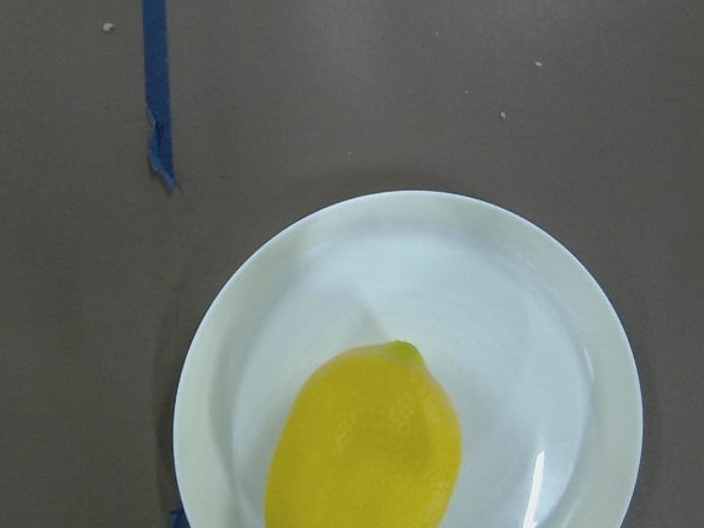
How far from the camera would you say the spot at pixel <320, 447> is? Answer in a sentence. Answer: The spot at pixel <320, 447> appears at a camera distance of 19.1 centimeters.
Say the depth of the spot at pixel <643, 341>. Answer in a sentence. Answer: The spot at pixel <643, 341> is at a depth of 25.6 centimeters.
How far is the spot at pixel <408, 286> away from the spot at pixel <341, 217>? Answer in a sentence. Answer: The direct distance between the spot at pixel <408, 286> and the spot at pixel <341, 217> works out to 4.3 centimeters.
